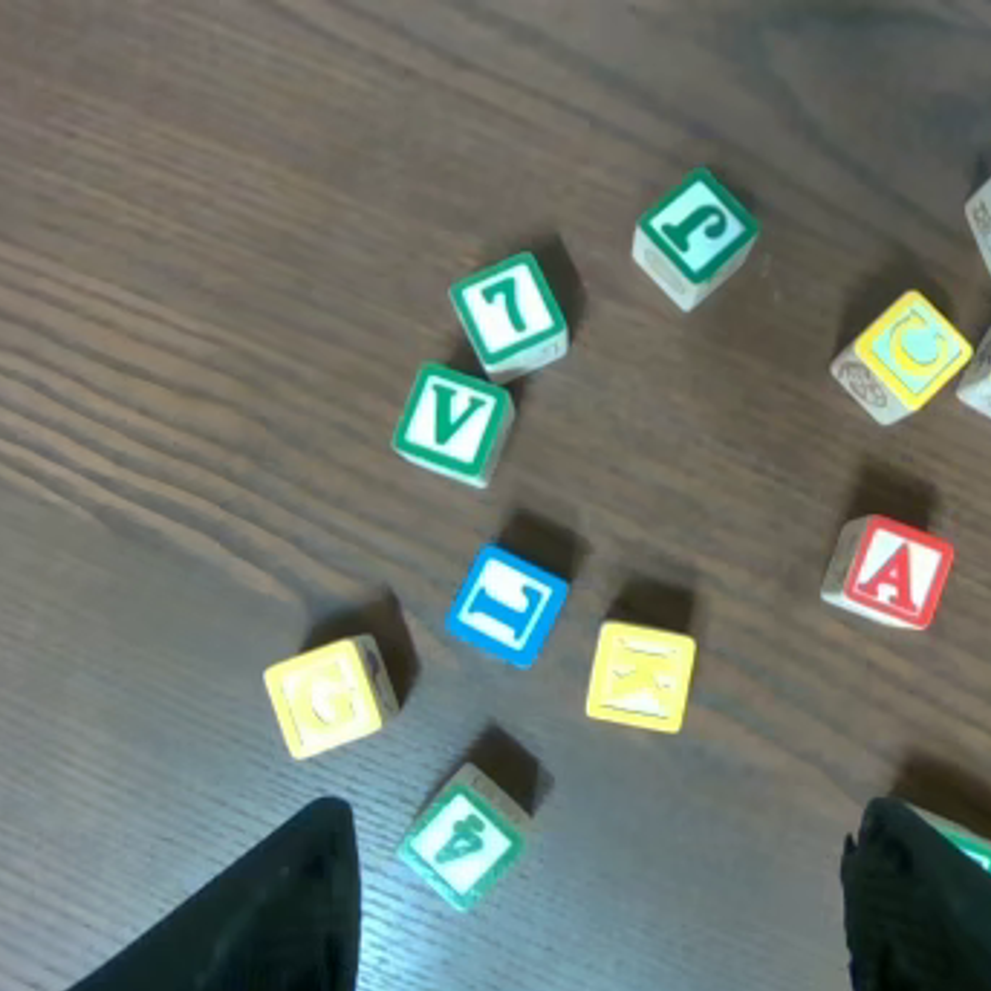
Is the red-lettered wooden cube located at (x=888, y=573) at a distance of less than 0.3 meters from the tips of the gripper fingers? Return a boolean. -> true
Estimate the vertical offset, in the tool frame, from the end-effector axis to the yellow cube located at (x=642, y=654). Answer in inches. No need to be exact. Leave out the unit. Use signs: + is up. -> -4
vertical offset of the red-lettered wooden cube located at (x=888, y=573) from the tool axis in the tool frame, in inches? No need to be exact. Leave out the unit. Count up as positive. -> -3
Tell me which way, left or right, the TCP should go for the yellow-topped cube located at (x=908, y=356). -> right
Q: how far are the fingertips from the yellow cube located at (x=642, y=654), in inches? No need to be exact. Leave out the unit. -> 8
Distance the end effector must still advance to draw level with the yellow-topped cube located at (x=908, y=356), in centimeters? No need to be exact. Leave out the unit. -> 23
